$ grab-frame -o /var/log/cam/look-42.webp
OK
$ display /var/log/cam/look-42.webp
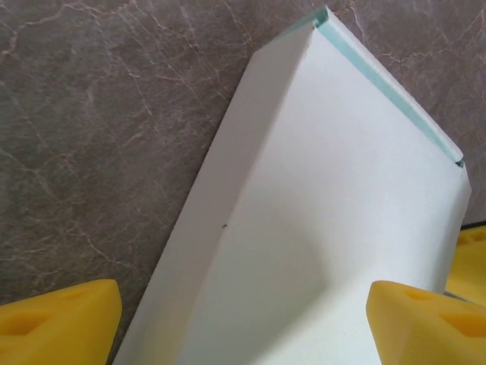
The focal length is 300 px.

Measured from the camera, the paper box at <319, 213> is 9.7 centimeters away.
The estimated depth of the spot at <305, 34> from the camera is 9.5 centimeters.
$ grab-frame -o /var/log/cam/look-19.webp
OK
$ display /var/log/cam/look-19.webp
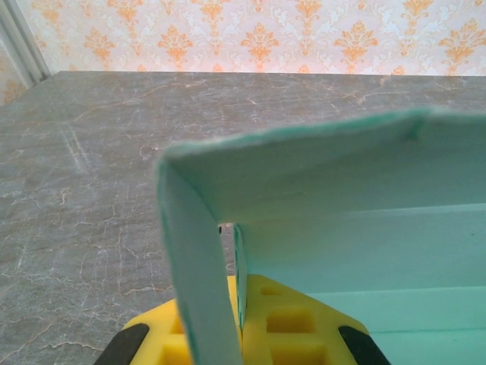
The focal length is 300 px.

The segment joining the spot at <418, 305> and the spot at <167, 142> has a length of 27.5 centimeters.
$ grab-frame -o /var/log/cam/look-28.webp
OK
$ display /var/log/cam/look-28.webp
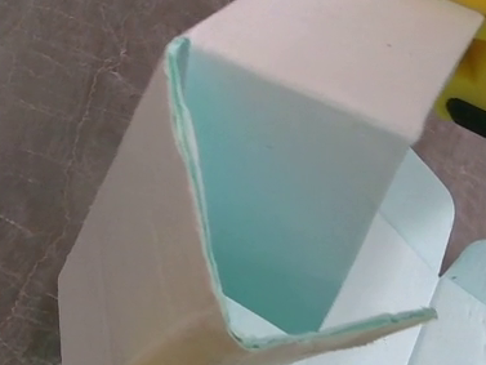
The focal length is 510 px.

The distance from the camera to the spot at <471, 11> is 9.9 centimeters.
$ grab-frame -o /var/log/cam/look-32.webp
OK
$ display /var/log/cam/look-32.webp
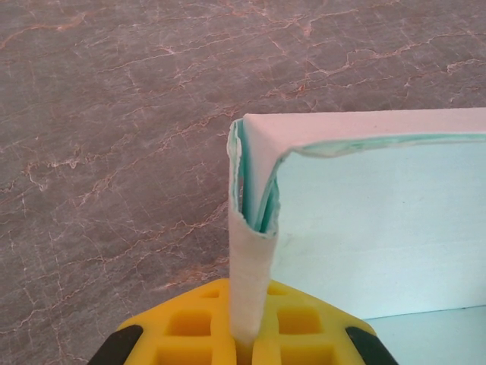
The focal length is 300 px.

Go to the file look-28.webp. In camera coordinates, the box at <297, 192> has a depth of 8.0 centimeters.
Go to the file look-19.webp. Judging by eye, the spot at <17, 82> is 54.3 centimeters from the camera.
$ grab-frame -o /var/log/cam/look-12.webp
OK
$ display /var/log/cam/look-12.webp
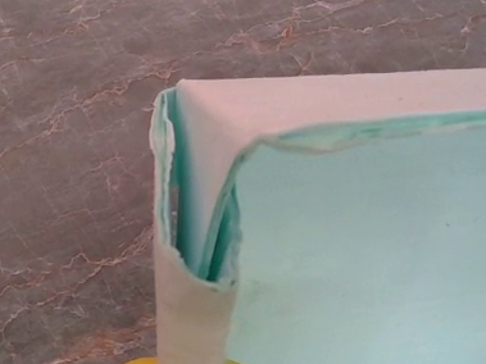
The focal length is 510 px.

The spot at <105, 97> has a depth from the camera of 23.1 centimeters.
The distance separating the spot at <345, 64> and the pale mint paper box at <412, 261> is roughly 17.5 centimeters.
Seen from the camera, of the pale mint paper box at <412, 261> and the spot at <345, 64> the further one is the spot at <345, 64>.
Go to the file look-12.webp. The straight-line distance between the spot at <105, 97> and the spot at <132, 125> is 2.0 centimeters.
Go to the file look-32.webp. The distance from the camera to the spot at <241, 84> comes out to 26.2 centimeters.
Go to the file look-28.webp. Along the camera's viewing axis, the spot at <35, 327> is 16.5 centimeters out.
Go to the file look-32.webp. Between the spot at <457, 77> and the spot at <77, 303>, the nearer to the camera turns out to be the spot at <77, 303>.
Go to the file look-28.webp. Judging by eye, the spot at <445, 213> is 29.5 centimeters from the camera.
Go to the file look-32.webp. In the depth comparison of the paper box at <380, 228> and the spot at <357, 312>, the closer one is the paper box at <380, 228>.
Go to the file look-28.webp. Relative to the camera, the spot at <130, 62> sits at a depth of 22.9 centimeters.
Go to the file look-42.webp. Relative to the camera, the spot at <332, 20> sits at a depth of 9.4 centimeters.
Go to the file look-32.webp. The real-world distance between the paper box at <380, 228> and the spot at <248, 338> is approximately 6.3 centimeters.
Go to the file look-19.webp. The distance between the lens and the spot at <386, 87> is 40.1 centimeters.
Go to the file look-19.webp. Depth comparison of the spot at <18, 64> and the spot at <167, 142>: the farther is the spot at <18, 64>.
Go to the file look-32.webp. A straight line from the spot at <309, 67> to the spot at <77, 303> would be 25.8 centimeters long.
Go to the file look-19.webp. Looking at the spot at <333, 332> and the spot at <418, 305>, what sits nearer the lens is the spot at <333, 332>.
